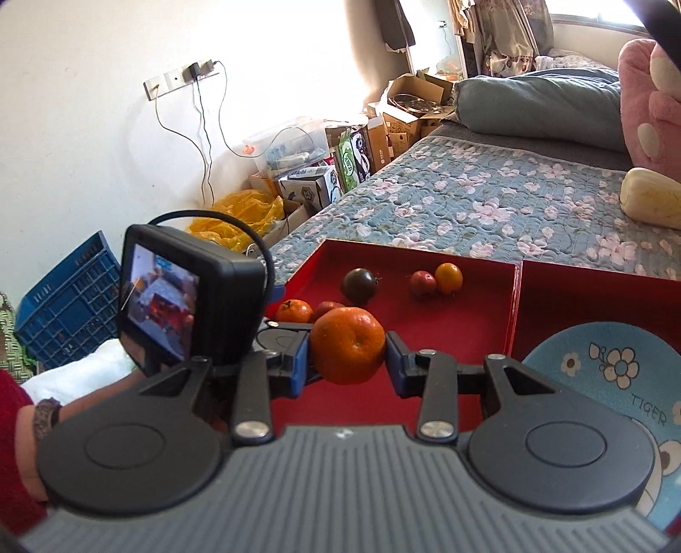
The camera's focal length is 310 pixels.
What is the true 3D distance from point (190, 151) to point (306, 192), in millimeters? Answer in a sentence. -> The segment joining point (190, 151) and point (306, 192) has a length of 536 millimeters.
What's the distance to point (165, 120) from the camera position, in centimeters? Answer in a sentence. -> Point (165, 120) is at a depth of 103.2 centimeters.
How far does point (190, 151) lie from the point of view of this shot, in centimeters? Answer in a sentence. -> Point (190, 151) is at a depth of 115.1 centimeters.
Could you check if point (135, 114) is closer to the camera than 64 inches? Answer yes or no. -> Yes
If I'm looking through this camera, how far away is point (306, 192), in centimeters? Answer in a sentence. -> Point (306, 192) appears at a camera distance of 119.2 centimeters.
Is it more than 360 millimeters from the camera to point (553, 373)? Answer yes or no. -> No
